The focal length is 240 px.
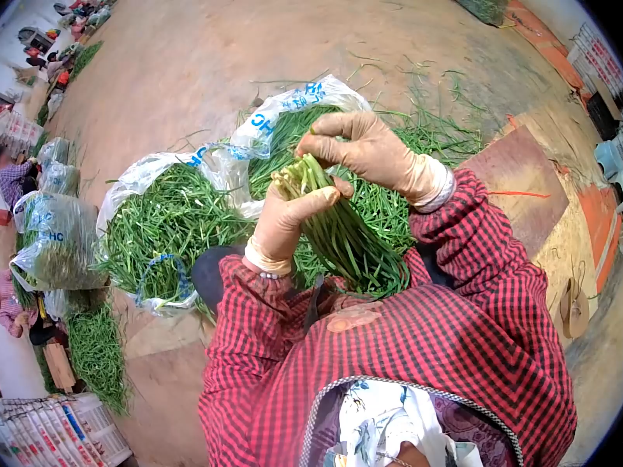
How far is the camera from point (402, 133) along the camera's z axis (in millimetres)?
822

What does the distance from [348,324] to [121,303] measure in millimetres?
1312

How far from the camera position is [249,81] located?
101.5cm

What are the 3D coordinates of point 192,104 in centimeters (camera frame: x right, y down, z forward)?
(-65.2, -72.7, 106.9)

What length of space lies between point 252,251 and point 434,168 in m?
0.22

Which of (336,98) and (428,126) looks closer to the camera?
(336,98)

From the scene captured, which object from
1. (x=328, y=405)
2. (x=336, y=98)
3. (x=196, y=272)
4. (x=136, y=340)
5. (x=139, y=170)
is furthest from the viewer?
(x=136, y=340)

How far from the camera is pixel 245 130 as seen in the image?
2.297 ft

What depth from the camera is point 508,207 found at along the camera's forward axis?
479 mm

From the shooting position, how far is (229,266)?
272 mm

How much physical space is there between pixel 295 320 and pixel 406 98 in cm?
99.0

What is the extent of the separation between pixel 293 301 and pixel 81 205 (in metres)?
1.43

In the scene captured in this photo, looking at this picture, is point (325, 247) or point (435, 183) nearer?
point (435, 183)

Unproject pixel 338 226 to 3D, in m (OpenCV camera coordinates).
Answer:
(0.033, -0.009, 0.292)

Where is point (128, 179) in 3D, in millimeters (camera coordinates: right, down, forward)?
(-498, -151, 500)

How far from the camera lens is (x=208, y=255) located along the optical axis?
0.46 meters

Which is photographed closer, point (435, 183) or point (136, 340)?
point (435, 183)

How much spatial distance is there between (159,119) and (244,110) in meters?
0.62

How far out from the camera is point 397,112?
85.3 cm

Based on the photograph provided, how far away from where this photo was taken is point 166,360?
0.89m

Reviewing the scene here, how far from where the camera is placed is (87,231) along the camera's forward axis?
34.95 inches

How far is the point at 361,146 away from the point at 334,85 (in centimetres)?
56.7

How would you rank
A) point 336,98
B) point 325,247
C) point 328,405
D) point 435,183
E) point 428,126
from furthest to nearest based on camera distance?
point 428,126
point 336,98
point 325,247
point 435,183
point 328,405
